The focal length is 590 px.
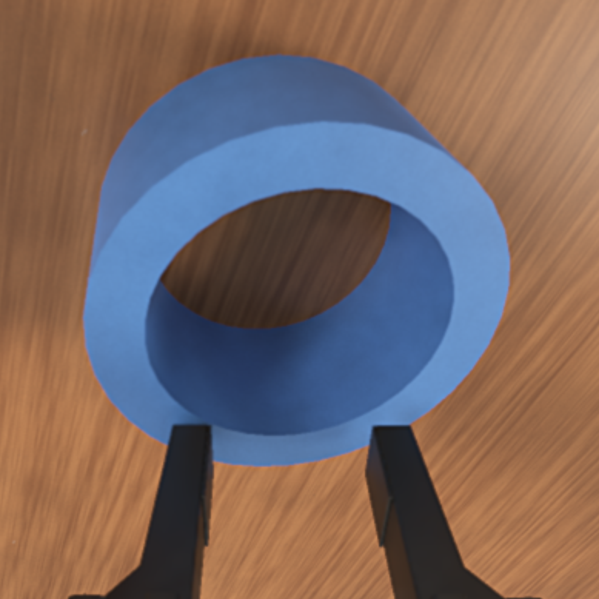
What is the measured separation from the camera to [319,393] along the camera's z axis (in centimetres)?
17.8

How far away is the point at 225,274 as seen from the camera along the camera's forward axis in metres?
0.187

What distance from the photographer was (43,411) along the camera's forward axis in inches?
8.10

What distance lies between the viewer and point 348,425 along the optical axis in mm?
168

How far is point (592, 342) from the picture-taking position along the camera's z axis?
0.791 feet

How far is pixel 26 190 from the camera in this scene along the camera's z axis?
0.515 feet

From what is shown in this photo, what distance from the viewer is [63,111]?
0.483 ft
